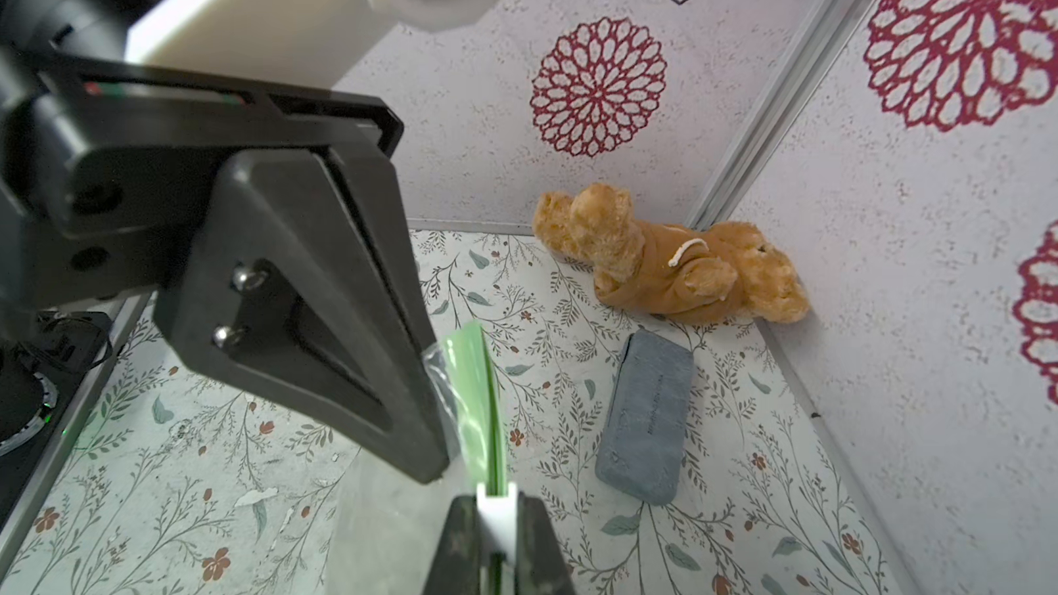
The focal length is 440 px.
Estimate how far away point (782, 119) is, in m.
0.578
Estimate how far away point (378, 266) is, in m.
0.108
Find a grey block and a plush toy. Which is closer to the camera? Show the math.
Grey block: pixel (641, 448), depth ≈ 40.2 cm
Plush toy: pixel (676, 272), depth ≈ 47.7 cm
Compare the depths: 40.2 < 47.7
Answer: grey block
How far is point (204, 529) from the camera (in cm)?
33.8
